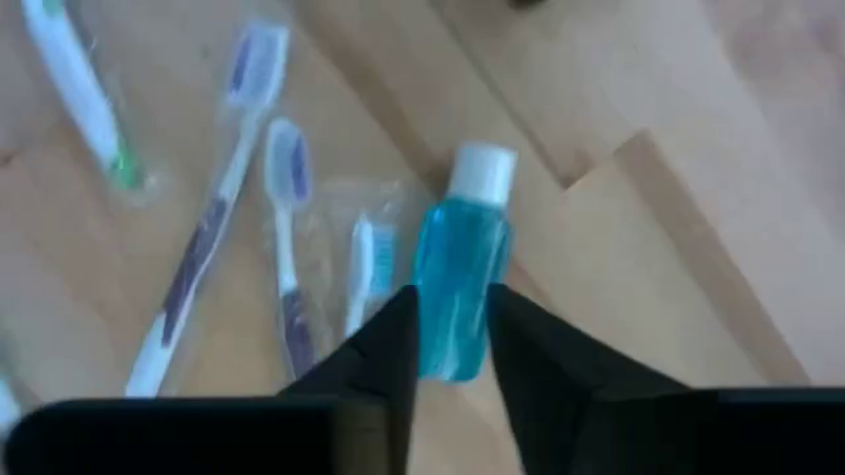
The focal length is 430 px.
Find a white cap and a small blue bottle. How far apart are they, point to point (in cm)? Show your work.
White cap: pixel (485, 162), depth: about 15.5 cm
Small blue bottle: pixel (465, 236), depth: about 14.7 cm
Difference across the image: about 2.8 cm
Depth difference = 15.5 - 14.7 = 0.8 cm
Straight-line distance = sqrt(difference across the image^2 + depth difference^2) = sqrt(2.8^2 + 0.8^2) = 2.9 cm
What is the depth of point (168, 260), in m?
0.167
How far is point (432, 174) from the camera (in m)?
0.173
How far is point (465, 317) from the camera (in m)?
0.148
